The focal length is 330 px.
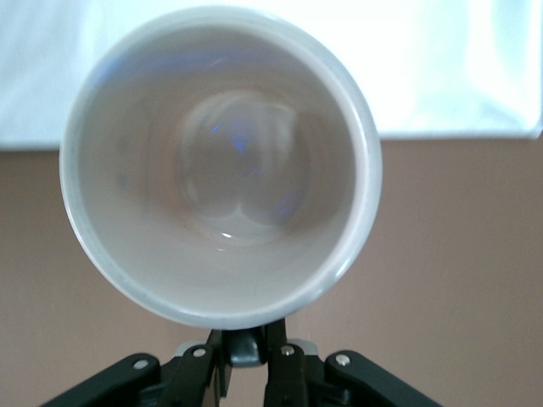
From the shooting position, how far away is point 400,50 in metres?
0.237

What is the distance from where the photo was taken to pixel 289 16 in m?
0.232

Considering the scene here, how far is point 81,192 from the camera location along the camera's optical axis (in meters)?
0.102

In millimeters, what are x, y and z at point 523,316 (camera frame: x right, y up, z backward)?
(201, -90, -260)

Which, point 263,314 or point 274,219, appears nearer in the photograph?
point 263,314

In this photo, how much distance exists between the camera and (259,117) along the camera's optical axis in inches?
6.84

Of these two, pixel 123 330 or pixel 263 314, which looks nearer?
pixel 263 314

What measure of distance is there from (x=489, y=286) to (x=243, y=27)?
267mm

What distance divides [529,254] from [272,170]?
0.223 m

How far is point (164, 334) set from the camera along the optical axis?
0.246 meters

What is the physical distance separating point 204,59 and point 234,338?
0.351 ft

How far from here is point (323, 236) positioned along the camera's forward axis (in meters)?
0.155

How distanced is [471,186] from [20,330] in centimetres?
35.5

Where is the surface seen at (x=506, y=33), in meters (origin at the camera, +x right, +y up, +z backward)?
(0.170, 0.126, -0.239)

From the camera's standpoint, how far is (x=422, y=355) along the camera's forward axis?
258 mm

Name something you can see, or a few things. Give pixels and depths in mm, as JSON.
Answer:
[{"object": "mug", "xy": [221, 161], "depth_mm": 180}]

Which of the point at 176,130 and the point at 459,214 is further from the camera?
the point at 459,214

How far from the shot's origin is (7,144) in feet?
0.749
